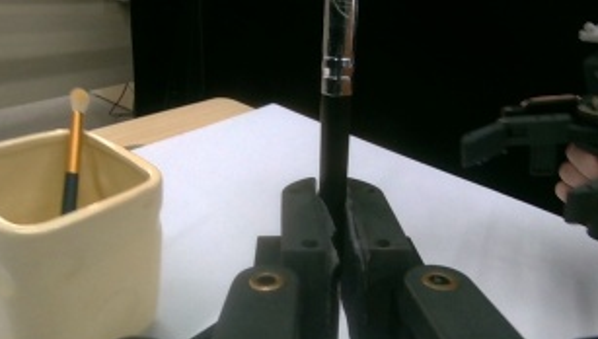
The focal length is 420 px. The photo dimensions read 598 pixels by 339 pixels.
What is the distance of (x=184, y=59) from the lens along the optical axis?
56.95 inches

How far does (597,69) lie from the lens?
0.287m

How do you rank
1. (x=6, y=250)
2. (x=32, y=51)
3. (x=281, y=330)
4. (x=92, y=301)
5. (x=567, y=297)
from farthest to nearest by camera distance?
1. (x=32, y=51)
2. (x=567, y=297)
3. (x=92, y=301)
4. (x=6, y=250)
5. (x=281, y=330)

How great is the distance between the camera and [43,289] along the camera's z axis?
17.5cm

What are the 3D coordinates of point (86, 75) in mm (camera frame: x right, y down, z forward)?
(-808, -359, 1588)

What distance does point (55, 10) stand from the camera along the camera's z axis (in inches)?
54.71

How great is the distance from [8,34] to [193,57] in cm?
56.4

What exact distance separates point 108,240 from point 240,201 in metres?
0.221

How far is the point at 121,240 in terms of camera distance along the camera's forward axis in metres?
0.200

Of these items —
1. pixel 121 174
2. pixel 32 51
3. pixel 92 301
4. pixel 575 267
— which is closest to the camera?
pixel 92 301

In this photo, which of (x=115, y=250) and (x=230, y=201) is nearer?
(x=115, y=250)

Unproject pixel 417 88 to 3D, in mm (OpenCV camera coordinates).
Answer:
(286, -195, 1036)

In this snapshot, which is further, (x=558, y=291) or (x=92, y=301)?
(x=558, y=291)

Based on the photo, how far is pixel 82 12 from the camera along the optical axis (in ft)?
4.854

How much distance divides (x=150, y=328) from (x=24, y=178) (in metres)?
0.118

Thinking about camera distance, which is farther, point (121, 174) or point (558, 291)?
point (558, 291)

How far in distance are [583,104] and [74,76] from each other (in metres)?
1.645

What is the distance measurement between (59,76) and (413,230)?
1.493m

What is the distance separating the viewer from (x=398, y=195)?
484mm

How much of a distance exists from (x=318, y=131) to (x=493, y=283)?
31.5 cm

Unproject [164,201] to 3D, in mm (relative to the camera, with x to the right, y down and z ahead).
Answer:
(-124, 30, 384)

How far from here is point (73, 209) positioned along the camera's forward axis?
23.1cm

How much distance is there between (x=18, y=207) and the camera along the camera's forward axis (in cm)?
23.0
